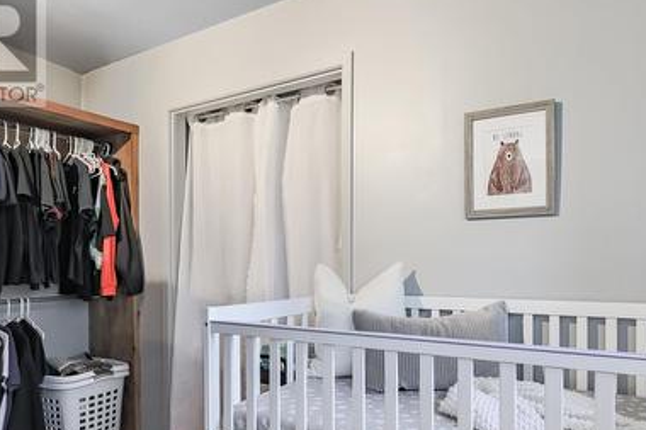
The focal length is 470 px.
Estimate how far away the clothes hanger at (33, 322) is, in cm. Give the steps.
Edges: (25, 298), (42, 340)
Real span ≈ 25.0 cm
Apparent span = √((42 - 25)² + (340 - 298)²) = 45 px
Distance = focal length × real span / apparent span = 470 × 25.0 / 45 = 261.1 cm
